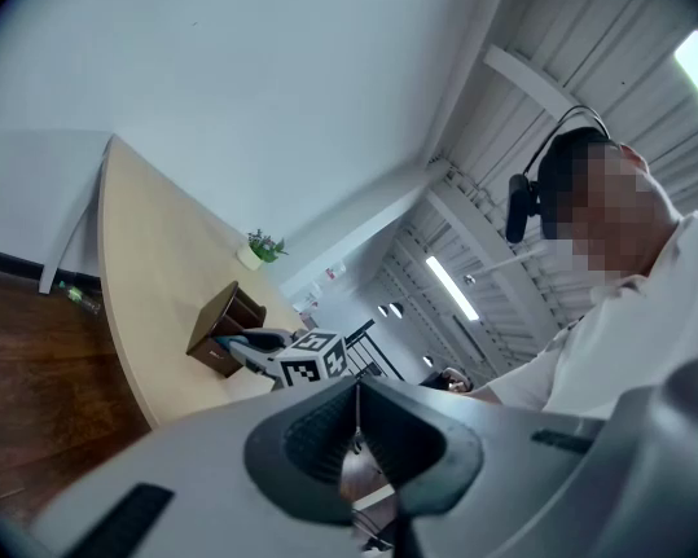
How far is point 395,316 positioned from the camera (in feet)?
14.34

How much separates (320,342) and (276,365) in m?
0.07

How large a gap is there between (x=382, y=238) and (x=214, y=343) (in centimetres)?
342.2

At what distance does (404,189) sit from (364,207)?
0.47 meters

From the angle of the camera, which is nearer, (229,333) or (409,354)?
(229,333)

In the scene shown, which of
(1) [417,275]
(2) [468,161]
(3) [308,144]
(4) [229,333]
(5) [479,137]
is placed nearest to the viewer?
(4) [229,333]

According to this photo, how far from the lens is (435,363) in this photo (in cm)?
416.3

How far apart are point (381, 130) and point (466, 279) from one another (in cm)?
195.8

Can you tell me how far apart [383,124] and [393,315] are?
386.2cm

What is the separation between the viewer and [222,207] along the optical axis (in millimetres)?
930

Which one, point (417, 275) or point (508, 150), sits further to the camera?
point (417, 275)

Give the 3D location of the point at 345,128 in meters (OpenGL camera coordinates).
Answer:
(-0.033, 0.881, -0.981)

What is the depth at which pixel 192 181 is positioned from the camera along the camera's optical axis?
68.6 cm

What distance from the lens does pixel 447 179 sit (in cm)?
204.3

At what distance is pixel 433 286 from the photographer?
390.5 cm

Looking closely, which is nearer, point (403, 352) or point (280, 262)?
point (280, 262)

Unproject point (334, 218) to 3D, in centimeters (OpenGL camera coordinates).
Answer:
(-13.6, 57.0, -177.9)

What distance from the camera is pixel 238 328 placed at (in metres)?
0.37

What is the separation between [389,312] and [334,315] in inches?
49.31

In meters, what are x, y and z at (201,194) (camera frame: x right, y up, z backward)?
(-0.707, 0.400, -0.774)

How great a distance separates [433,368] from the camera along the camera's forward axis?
4.13m

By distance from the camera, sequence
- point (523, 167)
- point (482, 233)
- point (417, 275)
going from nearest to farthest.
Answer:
point (523, 167)
point (482, 233)
point (417, 275)

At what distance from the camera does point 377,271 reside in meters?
4.53
